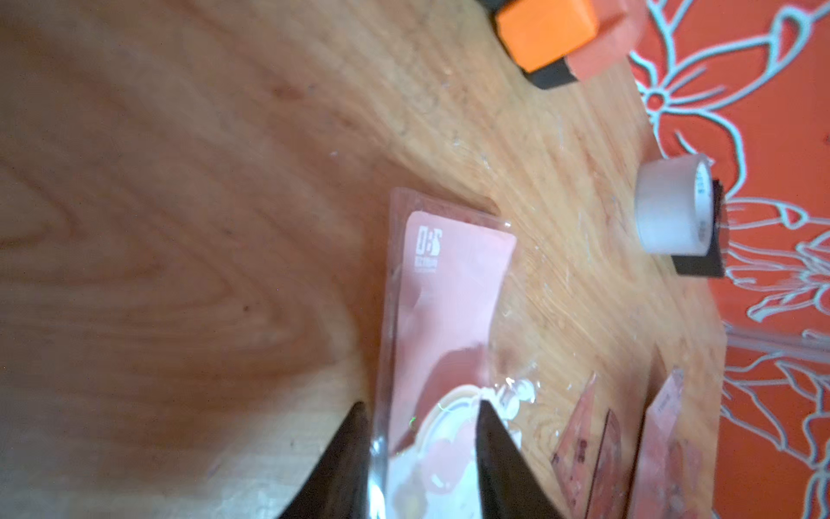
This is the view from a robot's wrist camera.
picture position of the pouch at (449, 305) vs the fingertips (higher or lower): higher
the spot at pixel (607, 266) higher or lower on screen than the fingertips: higher
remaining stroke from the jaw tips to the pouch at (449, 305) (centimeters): 5.2
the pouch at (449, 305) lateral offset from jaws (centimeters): right 1.4
